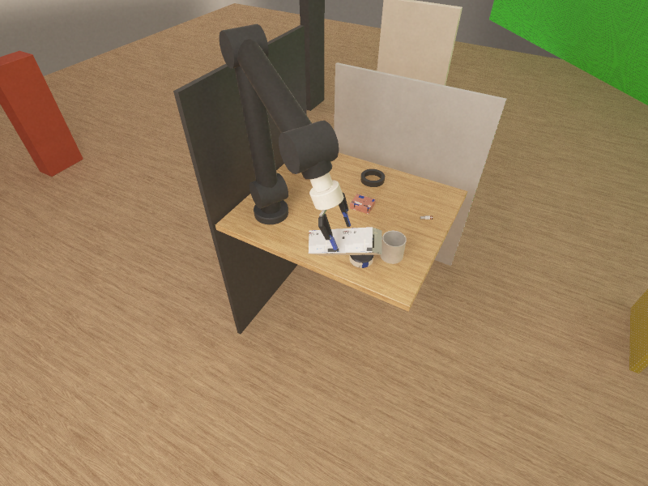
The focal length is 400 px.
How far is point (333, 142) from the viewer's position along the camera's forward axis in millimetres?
989

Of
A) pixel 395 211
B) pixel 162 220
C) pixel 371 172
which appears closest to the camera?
pixel 395 211

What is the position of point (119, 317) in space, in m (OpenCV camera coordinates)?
(-1.119, 0.405, 2.205)

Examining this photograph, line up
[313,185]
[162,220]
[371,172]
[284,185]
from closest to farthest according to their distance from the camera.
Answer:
[313,185], [284,185], [371,172], [162,220]

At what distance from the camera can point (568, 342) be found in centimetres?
209.8

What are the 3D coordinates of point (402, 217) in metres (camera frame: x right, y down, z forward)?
(0.315, -0.103, 1.624)

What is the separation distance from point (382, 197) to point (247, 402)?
1.12 metres

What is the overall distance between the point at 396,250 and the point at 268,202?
510 mm

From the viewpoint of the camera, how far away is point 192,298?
7.535 feet

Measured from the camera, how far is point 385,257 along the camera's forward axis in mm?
1435

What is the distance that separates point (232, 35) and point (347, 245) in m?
0.70

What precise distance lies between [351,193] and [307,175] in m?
0.73

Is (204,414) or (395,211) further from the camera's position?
(204,414)

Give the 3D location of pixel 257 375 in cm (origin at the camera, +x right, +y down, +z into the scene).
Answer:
(-32.1, 64.5, 196.3)

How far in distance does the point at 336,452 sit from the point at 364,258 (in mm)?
892

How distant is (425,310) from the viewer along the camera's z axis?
7.348 feet

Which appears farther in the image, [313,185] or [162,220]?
[162,220]

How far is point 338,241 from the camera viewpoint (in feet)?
3.75

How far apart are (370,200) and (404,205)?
147 mm

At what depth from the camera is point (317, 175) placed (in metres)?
1.02

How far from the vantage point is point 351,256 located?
4.662 feet

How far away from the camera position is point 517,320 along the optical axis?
2195 mm
